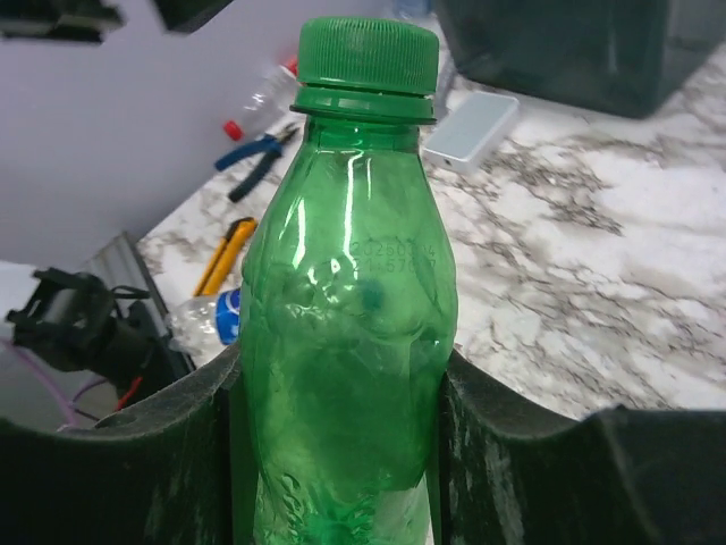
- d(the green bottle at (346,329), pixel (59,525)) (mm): 57
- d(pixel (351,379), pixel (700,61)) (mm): 522
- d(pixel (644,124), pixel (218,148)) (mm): 611
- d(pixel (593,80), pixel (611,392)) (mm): 297
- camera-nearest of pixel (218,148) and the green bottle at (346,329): green bottle at (346,329)
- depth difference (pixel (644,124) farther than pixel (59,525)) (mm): 384
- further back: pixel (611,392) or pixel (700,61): pixel (700,61)
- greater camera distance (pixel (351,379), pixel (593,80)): pixel (593,80)
